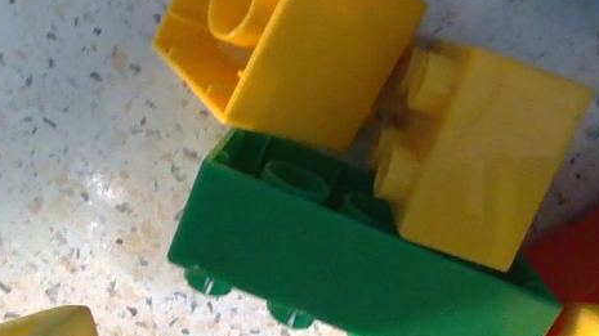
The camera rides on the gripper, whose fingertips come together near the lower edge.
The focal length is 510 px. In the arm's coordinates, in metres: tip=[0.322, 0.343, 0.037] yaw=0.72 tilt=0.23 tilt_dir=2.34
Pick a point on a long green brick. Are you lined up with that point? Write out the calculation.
Long green brick: at (356, 274)
Where the gripper would land: (326, 331)
Gap right in the picture ≈ 0.005 m
Gap up in the picture ≈ 0.016 m
Picture right, in the arm's axes = (cos(yaw), sin(yaw)) = (cos(0.72), sin(0.72)) = (0.752, 0.659)
Picture up, in the arm's axes = (-sin(yaw), cos(yaw)) = (-0.659, 0.752)
Move = gap right × picture right + gap up × picture up = 0.005 × (0.752, 0.659) + 0.016 × (-0.659, 0.752) = (-0.007, 0.015) m
Goal = tip + move = (0.322, 0.343) + (-0.007, 0.015) = (0.315, 0.358) m
Length of the move = √((-0.007)² + 0.015²) = 0.017 m
Lined up (within 0.02 m)? 0.017 < 0.02, so yes
